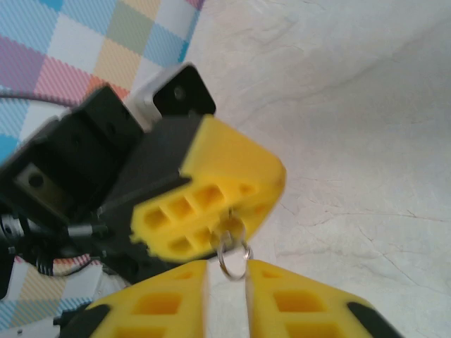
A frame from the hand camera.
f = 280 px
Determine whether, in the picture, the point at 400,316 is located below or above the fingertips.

Below.

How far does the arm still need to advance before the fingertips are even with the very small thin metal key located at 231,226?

2.4 centimetres.

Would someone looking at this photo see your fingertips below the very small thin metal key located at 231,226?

Yes.

